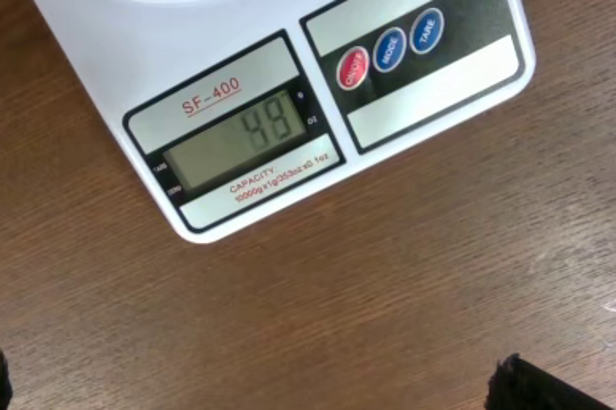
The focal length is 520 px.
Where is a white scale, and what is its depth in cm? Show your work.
Position in the image: (283, 53)
Edges: (80, 77), (529, 77)
Size in pixels = 529 - 80 = 449 px
True size ≈ 16.5 cm
Distance from the camera = focal length · true size / size in pixels = 520 · 16.5 / 449 = 19.1 cm
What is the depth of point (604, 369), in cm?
24.2
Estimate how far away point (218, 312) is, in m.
0.236
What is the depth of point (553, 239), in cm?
22.4
